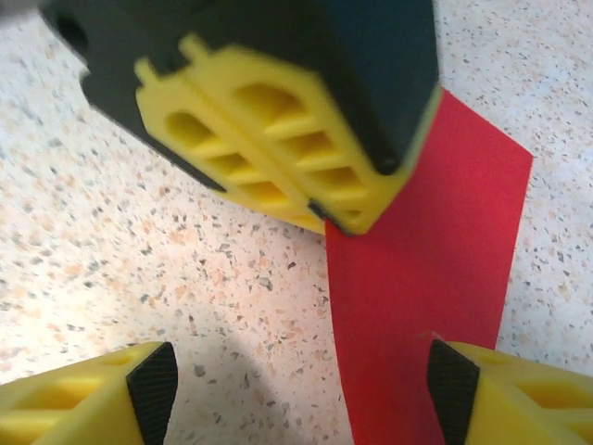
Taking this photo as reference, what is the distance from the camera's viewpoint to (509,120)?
0.642 feet

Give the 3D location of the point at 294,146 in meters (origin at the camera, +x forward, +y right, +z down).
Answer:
(0.068, -0.001, -0.015)

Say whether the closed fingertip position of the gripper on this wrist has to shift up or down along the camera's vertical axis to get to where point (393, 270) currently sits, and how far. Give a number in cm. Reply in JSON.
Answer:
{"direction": "up", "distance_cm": 1.9}

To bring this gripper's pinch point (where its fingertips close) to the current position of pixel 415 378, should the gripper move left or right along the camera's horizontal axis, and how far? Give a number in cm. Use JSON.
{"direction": "right", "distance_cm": 3.9}

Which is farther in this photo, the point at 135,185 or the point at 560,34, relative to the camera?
the point at 560,34

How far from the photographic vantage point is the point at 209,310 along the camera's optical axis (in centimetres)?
12.6

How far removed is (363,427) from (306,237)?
6.9cm

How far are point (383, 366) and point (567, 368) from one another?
81mm

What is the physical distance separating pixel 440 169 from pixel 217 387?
0.415 ft

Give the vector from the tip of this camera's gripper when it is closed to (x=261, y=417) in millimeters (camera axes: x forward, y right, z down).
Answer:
(22, -13, 26)

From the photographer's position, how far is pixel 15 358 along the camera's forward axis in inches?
4.29

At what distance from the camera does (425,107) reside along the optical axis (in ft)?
0.235

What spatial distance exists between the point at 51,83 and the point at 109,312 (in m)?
0.104

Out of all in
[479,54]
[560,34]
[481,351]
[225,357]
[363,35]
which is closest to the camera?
[363,35]

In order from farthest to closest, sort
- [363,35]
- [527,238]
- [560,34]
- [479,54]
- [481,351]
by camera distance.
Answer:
[560,34]
[479,54]
[527,238]
[481,351]
[363,35]

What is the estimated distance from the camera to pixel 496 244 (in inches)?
6.17

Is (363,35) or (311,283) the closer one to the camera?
(363,35)

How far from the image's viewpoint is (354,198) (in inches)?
3.05

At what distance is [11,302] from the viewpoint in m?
0.115

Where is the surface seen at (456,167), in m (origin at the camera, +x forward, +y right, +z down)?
(0.164, 0.072, -0.027)

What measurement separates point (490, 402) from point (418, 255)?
7.8cm

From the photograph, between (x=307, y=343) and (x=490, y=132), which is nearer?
(x=307, y=343)

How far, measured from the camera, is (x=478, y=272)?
148mm

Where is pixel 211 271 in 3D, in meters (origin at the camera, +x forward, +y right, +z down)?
(0.131, -0.031, 0.016)

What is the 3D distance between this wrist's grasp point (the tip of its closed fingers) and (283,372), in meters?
0.033

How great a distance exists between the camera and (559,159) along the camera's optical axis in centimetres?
19.0

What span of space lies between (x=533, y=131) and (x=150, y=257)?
0.203 metres
